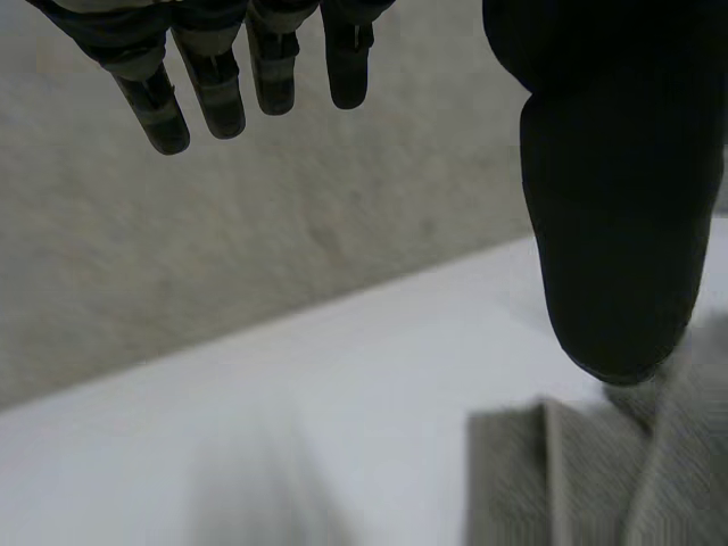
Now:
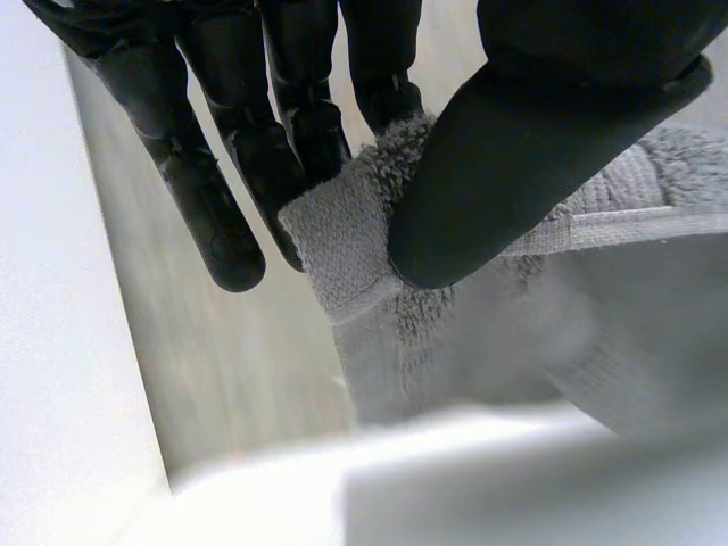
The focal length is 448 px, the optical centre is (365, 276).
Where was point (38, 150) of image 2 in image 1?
out of view
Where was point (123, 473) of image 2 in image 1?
out of view
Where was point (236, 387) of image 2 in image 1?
out of view
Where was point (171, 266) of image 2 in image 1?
out of view
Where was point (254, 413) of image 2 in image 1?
out of view
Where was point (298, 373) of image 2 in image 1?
[26, 322]
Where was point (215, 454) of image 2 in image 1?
out of view
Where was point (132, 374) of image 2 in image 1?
out of view
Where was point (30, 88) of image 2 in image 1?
out of view
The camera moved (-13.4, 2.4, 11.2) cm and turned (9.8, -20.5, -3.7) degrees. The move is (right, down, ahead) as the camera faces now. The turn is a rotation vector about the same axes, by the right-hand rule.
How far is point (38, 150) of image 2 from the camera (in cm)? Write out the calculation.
Same point in image 1: out of view, so can't triangulate
Estimated depth ≈ 43.3 cm
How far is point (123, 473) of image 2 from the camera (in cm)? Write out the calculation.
Same point in image 1: out of view, so can't triangulate
Estimated depth ≈ 46.1 cm
